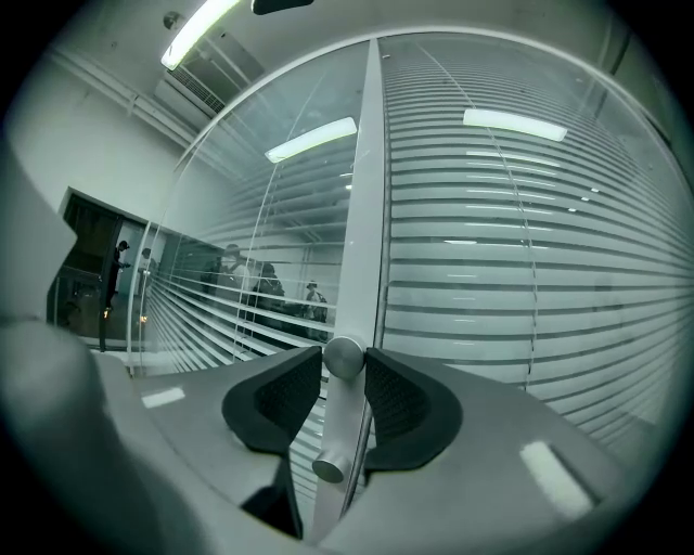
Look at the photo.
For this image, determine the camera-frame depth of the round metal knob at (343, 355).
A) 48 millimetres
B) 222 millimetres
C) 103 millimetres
C) 103 millimetres
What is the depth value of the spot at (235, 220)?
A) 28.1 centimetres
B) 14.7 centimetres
A) 28.1 centimetres
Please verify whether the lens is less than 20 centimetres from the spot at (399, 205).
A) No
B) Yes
B) Yes
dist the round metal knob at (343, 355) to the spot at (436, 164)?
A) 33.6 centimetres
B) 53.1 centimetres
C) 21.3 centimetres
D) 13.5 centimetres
C) 21.3 centimetres
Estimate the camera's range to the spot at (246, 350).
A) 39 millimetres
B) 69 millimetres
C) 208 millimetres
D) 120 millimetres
C) 208 millimetres
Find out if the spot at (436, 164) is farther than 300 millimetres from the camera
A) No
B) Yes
A) No
